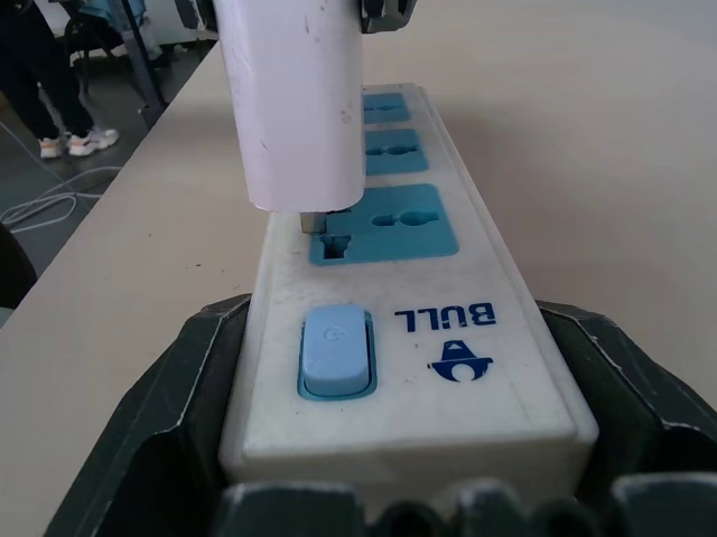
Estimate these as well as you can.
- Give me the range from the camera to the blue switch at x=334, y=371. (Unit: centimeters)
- 6.8 cm
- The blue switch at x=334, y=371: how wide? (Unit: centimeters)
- 1.1 cm
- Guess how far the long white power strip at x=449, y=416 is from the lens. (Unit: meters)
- 0.064 m
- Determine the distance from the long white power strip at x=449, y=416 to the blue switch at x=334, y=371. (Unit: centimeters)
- 1.8 cm
